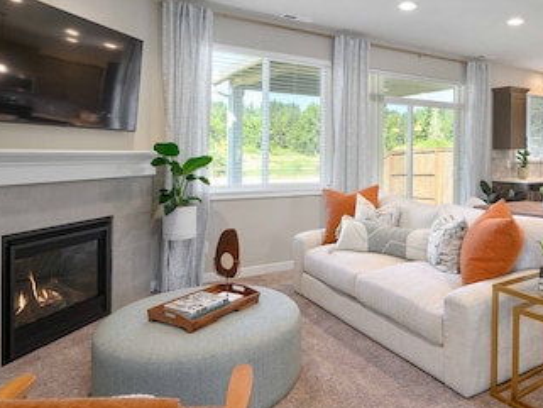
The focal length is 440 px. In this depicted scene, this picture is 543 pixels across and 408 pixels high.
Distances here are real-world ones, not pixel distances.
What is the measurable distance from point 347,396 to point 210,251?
2572 millimetres

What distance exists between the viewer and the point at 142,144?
433 cm

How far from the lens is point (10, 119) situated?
3102mm

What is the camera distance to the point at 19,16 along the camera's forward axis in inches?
117

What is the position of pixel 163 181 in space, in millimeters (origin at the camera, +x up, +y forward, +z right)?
(230, 4443, -945)

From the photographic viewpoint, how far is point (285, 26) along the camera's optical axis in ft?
15.8

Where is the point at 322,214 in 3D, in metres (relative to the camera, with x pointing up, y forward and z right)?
(-0.11, 5.25, 0.63)

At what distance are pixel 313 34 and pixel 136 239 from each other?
2.85m

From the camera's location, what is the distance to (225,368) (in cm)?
227

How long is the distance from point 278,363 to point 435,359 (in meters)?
0.87

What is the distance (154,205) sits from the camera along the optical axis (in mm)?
4395

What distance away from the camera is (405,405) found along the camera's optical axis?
229cm

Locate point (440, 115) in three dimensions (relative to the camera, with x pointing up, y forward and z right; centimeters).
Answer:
(127, 601, 246)

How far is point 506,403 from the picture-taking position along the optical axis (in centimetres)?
220

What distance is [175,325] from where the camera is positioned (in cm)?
253

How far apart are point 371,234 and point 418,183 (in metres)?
2.66

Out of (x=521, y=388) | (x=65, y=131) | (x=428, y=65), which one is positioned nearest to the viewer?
(x=521, y=388)

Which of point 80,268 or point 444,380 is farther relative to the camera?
point 80,268

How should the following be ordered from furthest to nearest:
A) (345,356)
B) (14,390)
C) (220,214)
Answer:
1. (220,214)
2. (345,356)
3. (14,390)

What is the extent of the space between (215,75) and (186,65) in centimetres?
44

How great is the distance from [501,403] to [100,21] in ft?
12.6

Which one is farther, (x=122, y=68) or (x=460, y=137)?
(x=460, y=137)

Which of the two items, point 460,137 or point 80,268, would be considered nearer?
point 80,268
